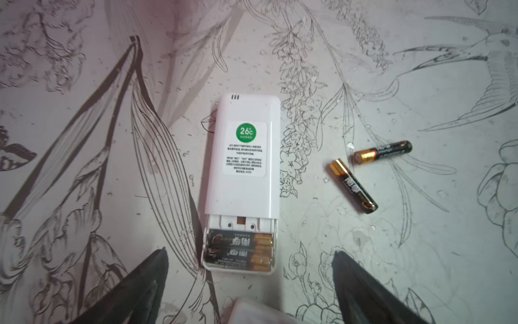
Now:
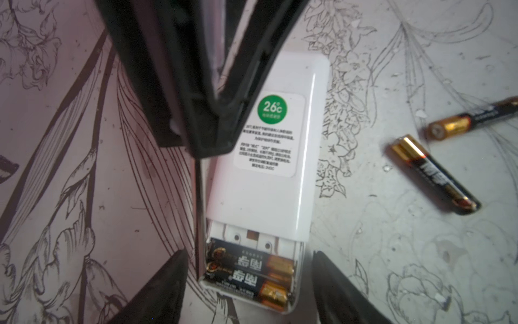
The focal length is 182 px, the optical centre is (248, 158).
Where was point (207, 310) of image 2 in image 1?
[189, 275]
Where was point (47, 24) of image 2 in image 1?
[74, 41]
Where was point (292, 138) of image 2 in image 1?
[261, 151]
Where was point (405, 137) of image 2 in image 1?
[336, 159]
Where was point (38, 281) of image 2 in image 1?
[46, 251]
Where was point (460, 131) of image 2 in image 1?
[370, 159]
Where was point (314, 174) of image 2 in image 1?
[278, 178]
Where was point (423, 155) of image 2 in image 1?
[347, 172]
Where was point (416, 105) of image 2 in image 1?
[348, 139]
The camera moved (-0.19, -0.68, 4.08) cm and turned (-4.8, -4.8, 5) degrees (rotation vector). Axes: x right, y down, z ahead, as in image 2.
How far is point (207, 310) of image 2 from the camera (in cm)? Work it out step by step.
In image 1: (189, 275)
Lens distortion: small, but non-square pixels can throw off triangulation
Depth ≈ 10.0 cm
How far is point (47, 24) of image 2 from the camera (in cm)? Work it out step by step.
In image 1: (74, 41)
Lens distortion: small, but non-square pixels can throw off triangulation
Depth ≈ 16.6 cm
